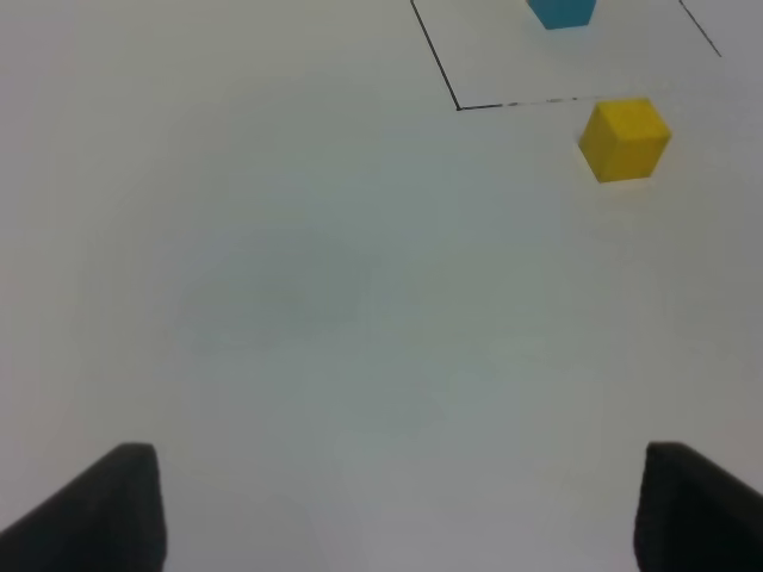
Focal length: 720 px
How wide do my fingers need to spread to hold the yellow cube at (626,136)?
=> 2.4 inches
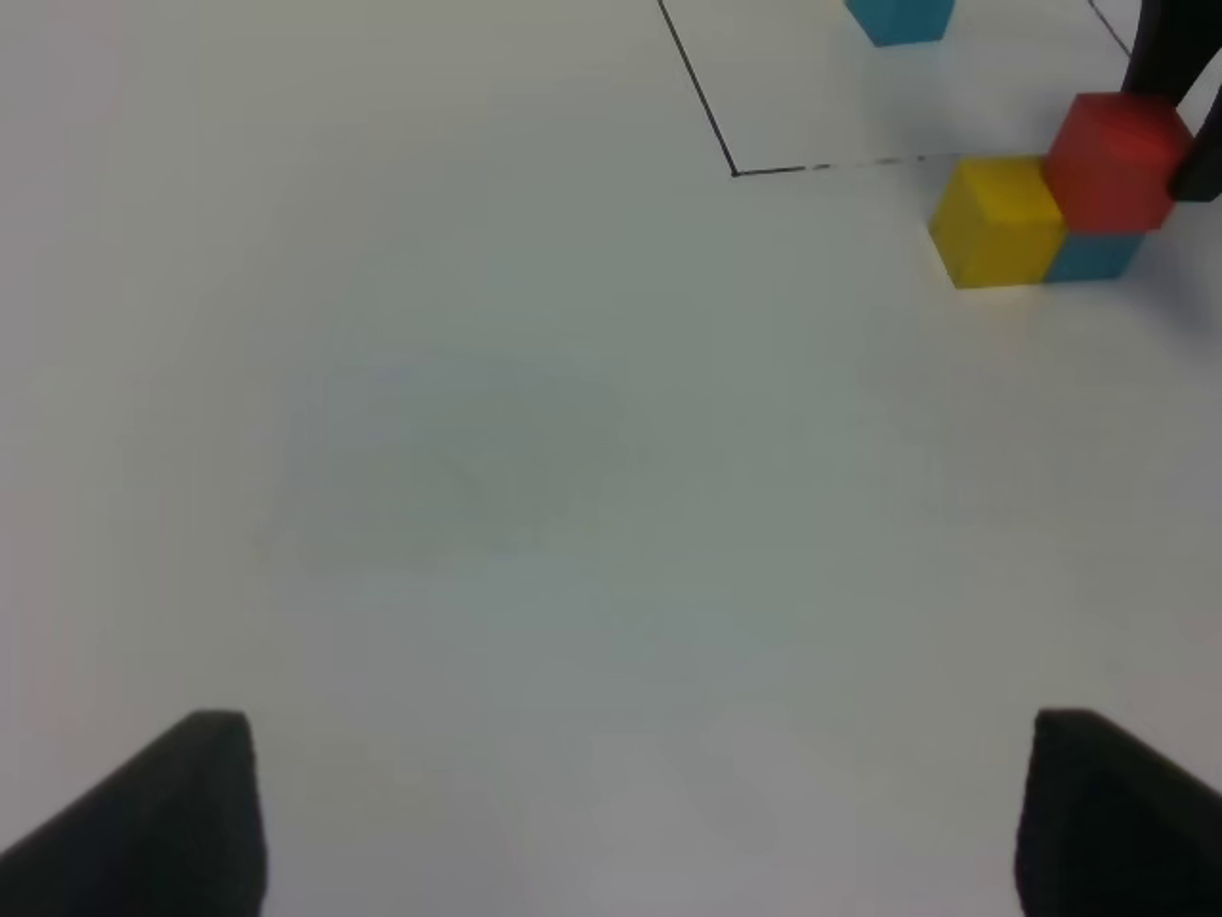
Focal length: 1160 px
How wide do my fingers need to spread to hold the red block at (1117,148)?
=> 2.2 inches
